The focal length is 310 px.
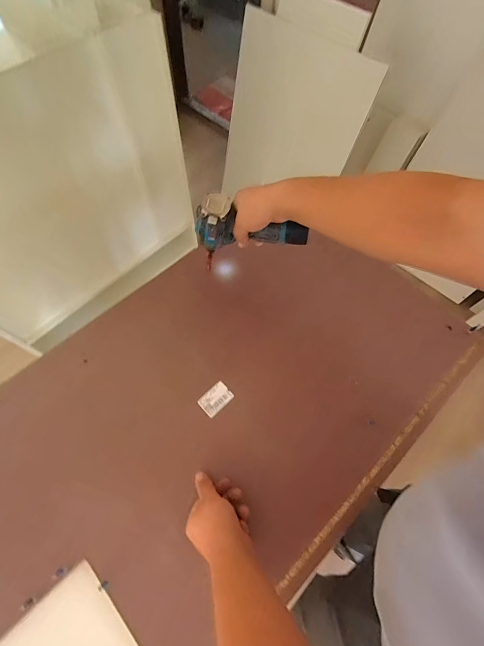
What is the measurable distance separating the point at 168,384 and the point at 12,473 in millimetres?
340

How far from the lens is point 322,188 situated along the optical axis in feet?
1.417

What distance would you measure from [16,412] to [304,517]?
646 mm

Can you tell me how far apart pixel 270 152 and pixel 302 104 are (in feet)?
1.332

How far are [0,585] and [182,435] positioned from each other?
0.374 m

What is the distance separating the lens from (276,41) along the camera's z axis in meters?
1.207

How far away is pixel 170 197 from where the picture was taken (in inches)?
48.81

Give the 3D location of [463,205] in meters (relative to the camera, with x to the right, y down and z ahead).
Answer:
(0.231, -0.123, 0.327)

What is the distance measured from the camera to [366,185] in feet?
1.317

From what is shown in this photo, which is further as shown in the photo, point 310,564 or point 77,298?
point 77,298

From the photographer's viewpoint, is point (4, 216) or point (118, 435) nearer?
point (118, 435)

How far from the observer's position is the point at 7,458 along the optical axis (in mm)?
603

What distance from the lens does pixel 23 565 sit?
0.498 m

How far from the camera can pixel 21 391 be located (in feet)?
2.181

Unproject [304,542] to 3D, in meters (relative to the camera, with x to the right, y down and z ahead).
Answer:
(0.129, 0.451, 0.646)

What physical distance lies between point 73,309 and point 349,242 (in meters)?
1.177

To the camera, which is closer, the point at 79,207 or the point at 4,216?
the point at 4,216

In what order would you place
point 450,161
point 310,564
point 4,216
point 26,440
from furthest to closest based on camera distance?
point 450,161 → point 4,216 → point 26,440 → point 310,564

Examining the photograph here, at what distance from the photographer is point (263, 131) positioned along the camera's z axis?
1.477 meters

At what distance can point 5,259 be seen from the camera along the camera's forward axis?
1.024 m

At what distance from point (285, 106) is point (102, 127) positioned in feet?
2.402

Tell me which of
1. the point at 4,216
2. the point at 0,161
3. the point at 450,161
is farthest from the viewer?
the point at 450,161

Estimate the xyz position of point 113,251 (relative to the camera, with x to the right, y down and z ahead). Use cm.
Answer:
(-52.0, -28.6, 126.5)
